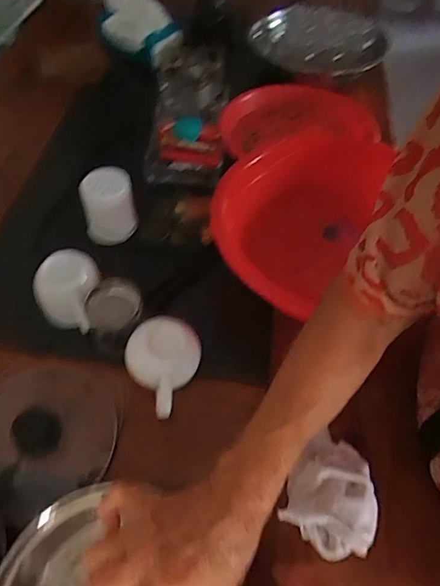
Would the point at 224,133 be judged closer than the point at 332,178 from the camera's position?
No

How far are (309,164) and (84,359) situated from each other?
1.312ft

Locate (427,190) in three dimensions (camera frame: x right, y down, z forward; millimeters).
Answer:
(127, -63, 282)

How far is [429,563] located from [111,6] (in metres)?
0.99

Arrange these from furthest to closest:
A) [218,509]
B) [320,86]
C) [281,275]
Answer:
1. [320,86]
2. [281,275]
3. [218,509]

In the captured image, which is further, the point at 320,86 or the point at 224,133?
the point at 320,86

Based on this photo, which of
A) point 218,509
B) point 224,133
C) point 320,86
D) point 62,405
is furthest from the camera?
point 320,86

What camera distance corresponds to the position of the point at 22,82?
100.1 cm

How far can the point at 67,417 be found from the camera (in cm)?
47.7

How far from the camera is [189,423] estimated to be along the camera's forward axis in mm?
497

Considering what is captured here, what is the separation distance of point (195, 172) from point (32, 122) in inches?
17.08

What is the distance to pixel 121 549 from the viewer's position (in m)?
0.30

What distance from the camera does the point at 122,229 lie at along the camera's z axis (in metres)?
0.63

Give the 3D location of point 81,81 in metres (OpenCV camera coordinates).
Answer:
(-0.288, -0.438, 0.935)

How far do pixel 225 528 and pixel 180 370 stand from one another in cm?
20.4

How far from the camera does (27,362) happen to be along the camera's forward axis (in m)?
0.51

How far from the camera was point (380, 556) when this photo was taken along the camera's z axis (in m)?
0.43

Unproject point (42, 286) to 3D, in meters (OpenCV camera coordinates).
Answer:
(-0.203, -0.008, 0.521)

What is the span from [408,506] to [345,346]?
21.6cm

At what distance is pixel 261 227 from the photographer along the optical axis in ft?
2.00

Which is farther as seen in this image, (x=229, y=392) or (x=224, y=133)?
(x=224, y=133)

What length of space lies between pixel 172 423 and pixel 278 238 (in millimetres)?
281

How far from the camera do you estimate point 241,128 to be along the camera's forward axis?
2.580 ft
